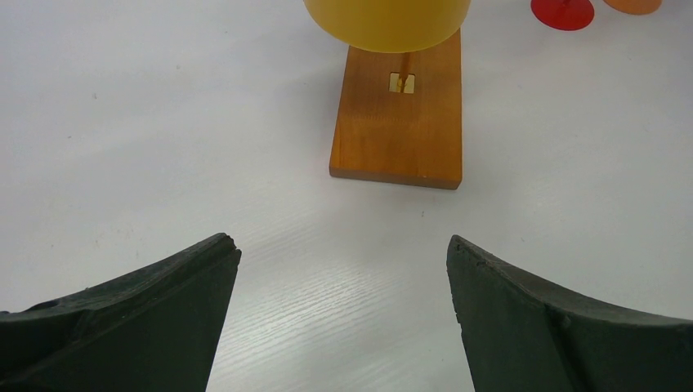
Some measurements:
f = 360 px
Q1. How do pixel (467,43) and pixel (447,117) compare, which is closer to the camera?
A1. Pixel (447,117)

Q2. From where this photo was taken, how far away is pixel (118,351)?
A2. About 7.6 cm

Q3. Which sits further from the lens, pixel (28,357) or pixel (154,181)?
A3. Pixel (154,181)

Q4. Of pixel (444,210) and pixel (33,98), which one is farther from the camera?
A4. Pixel (33,98)

